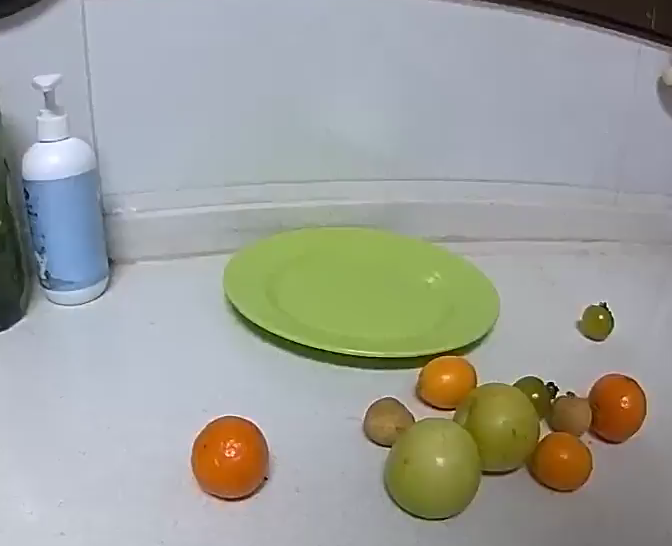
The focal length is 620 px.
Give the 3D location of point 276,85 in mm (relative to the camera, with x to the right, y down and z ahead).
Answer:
(-47, -169, 533)

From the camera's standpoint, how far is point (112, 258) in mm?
537

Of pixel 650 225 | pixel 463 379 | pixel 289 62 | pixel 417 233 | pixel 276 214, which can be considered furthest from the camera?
pixel 650 225

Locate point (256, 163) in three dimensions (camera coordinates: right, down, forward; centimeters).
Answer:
(-7.0, -10.2, 55.8)

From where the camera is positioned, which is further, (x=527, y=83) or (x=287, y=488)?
(x=527, y=83)

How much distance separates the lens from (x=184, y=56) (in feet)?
1.631

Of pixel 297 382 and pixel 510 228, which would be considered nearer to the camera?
pixel 297 382

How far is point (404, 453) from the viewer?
11.28 inches

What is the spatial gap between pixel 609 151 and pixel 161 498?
62.5cm

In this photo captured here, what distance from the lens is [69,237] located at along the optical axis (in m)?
0.437

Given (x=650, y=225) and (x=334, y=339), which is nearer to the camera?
(x=334, y=339)

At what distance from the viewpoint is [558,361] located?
17.49 inches

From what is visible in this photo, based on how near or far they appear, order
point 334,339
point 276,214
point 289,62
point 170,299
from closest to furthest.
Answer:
point 334,339 < point 170,299 < point 289,62 < point 276,214

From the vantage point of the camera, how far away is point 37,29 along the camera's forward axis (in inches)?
17.47

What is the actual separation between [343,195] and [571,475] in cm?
36.0

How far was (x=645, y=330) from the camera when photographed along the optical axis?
0.507 meters

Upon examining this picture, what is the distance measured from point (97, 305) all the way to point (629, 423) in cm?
40.0

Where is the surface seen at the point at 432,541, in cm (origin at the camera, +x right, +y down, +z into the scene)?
(5.1, 12.8, 27.9)

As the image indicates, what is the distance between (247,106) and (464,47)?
0.722 ft

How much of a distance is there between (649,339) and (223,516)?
1.319 ft

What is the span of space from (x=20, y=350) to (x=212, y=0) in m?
0.328

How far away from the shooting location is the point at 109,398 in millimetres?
357

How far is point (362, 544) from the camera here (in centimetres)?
27.3
